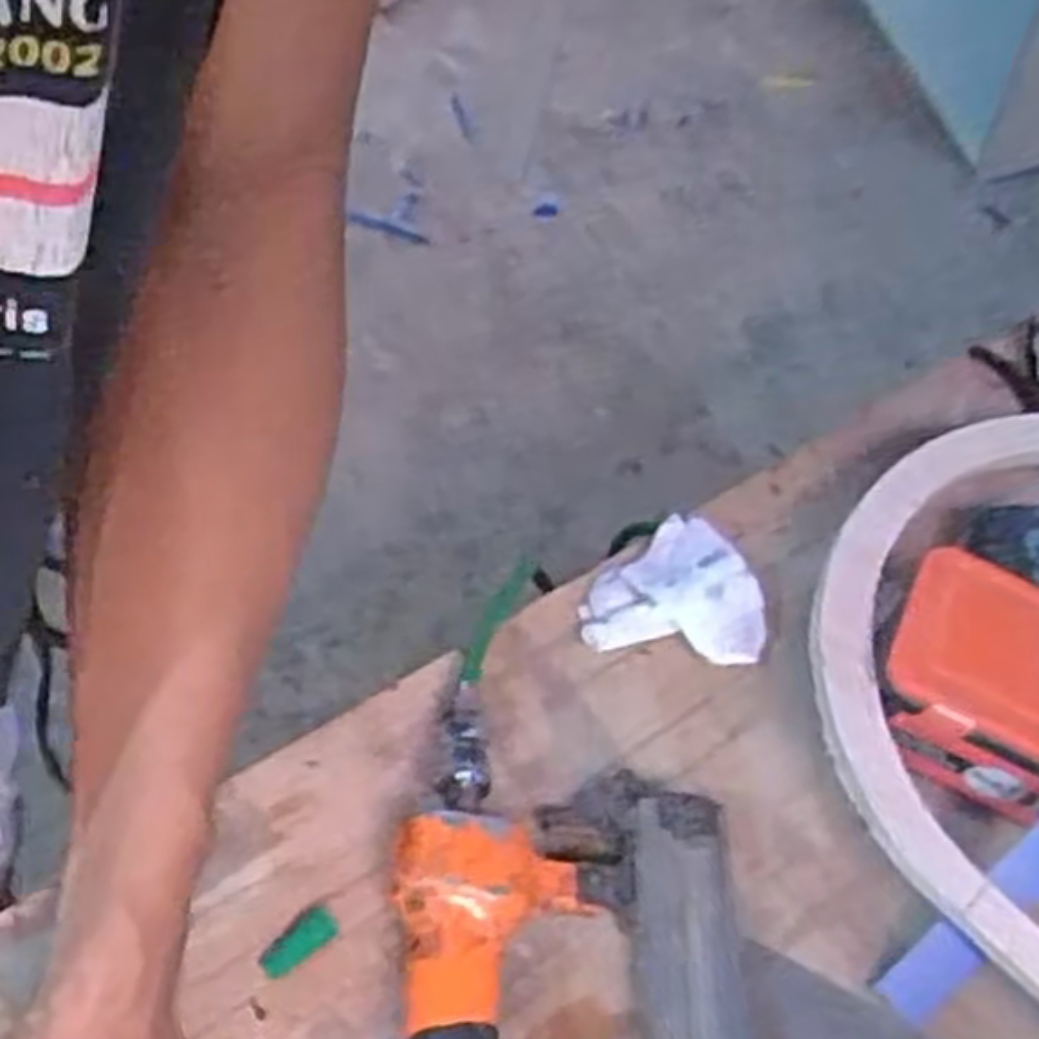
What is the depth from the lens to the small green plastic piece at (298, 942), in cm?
53.1
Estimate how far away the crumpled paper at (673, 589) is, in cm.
61.2
